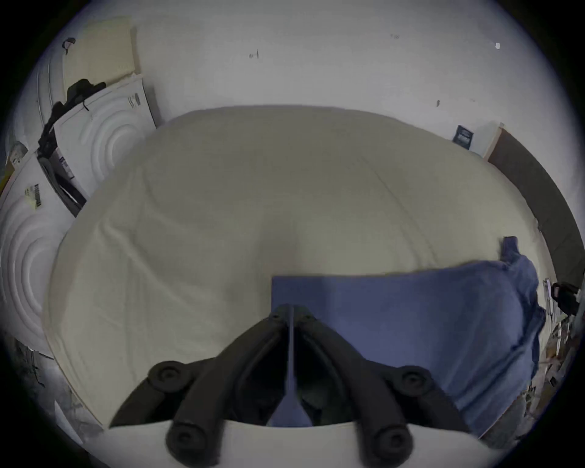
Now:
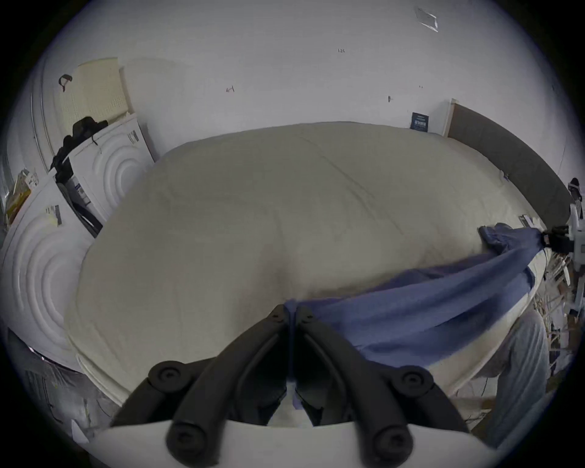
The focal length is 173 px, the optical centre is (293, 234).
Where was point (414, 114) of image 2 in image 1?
[459, 127]
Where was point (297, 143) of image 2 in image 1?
[329, 132]
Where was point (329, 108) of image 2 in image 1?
[369, 96]
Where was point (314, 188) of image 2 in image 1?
[352, 220]
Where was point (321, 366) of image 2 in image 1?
on the gripper
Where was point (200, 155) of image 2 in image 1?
[203, 129]
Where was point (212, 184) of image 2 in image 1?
[199, 178]
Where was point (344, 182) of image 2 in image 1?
[395, 216]
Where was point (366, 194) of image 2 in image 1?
[423, 246]
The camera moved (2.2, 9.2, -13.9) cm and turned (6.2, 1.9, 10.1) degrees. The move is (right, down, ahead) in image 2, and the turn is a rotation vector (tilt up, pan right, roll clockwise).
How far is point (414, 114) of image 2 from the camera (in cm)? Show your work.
Match in image 1: (459, 127)
Lens distortion: too large to triangulate
Estimated depth ≈ 82.3 cm
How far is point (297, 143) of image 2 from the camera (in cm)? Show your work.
Match in image 1: (329, 132)
Lens distortion: too large to triangulate
Estimated depth ≈ 57.6 cm
